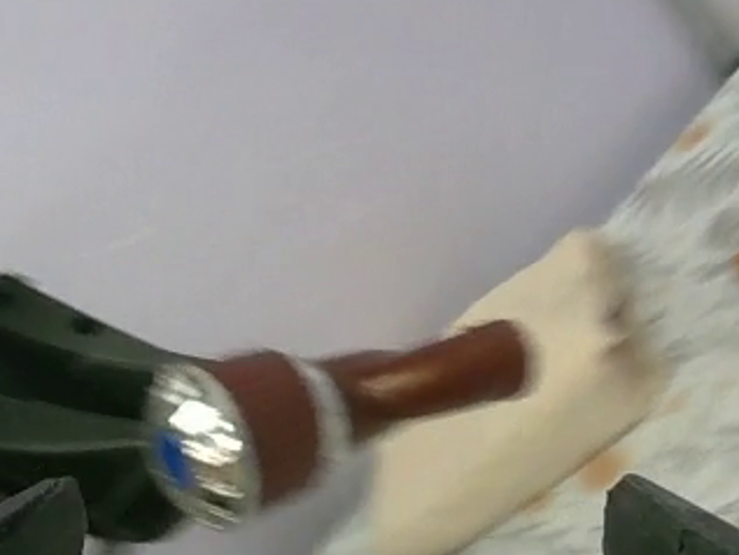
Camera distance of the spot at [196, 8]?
About 80.7 centimeters.
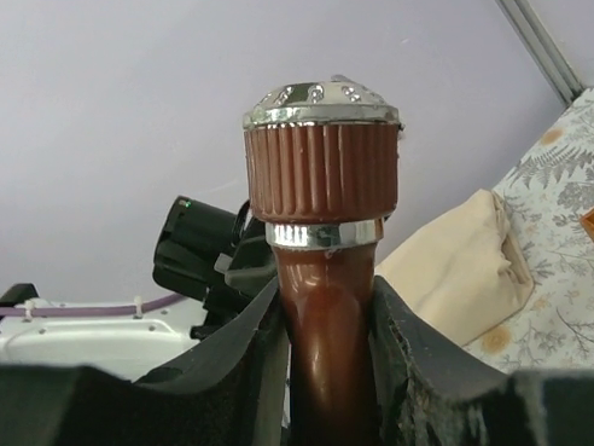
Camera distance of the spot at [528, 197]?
About 69.0 centimeters.
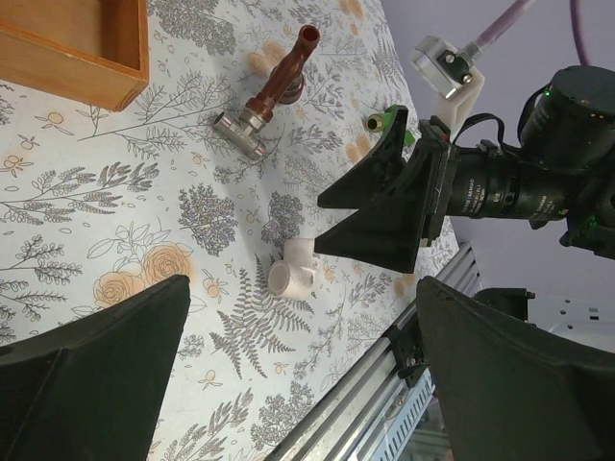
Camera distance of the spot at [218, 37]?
About 37.1 centimeters.
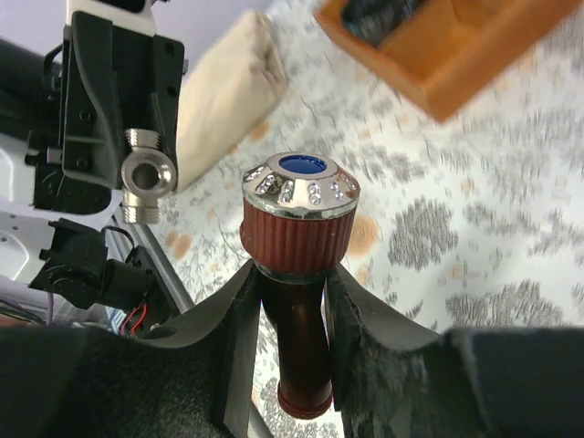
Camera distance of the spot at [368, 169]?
About 35.4 centimeters.
